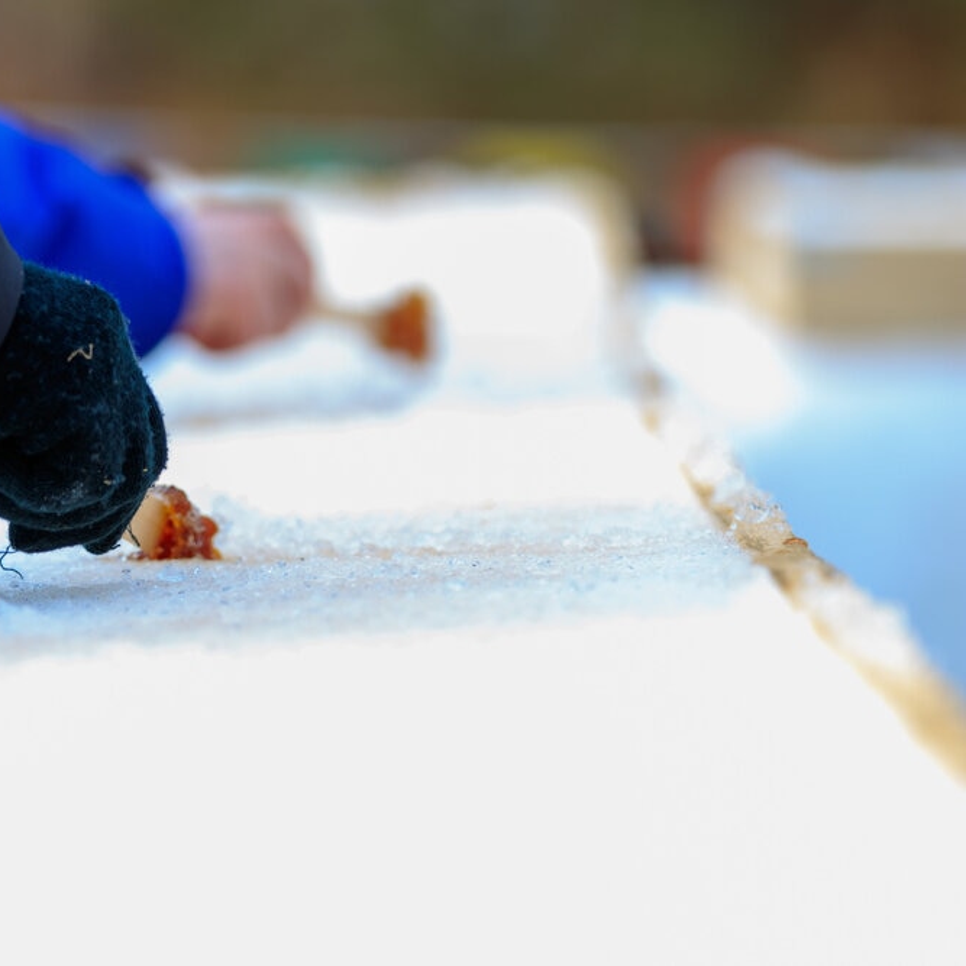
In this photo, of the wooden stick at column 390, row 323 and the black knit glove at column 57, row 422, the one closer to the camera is the black knit glove.
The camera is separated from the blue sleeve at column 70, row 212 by 116.6 cm.
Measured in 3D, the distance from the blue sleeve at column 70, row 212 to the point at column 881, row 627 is 54.8 cm.
